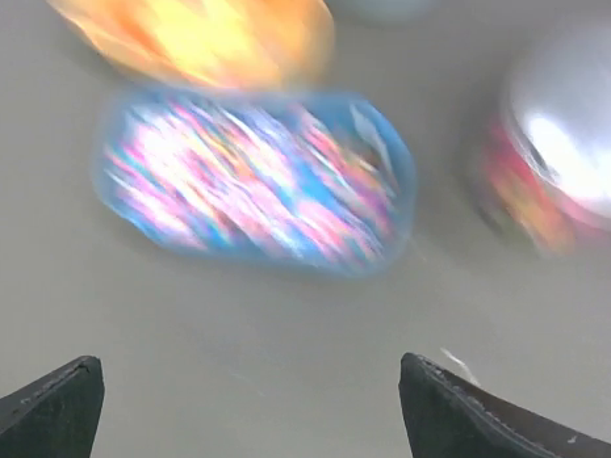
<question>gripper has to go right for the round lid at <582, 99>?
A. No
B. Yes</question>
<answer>B. Yes</answer>
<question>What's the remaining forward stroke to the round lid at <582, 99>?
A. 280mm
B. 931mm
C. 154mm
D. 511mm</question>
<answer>C. 154mm</answer>
